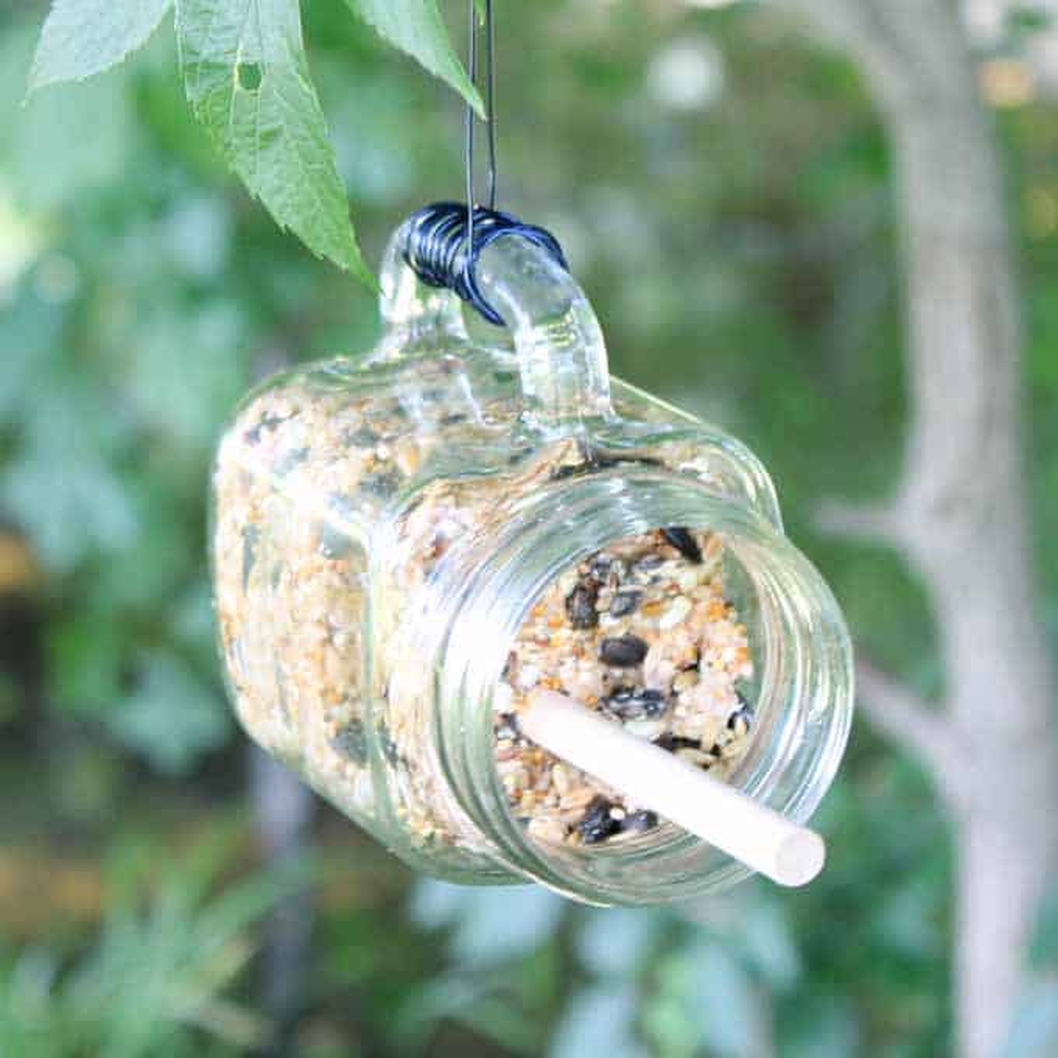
How far do you reckon the clear glass jar seen at 461,564 is from the jar mouth opening seen at 772,682 in inches? Just the number.
2.4
Give me the depth of the jar mouth opening. Report lengths in inches. Just the number.
17.5
Please give distance of the black sunflower seed seen at 635,704 from the wooden stick seen at 674,788. Report lengths in inches. Just the number.
1.9
Looking at this photo, what's the depth of the black sunflower seed seen at 635,704 in inches? Just the number.
17.2
Camera distance of the wooden stick in inches? Just the number.
15.4
Depth of the clear glass jar seen at 461,564 from the viewer in inches? Just the number.
16.6
Along the viewing direction, how far away is the coiled wire wrap in inches? Just the number.
17.3
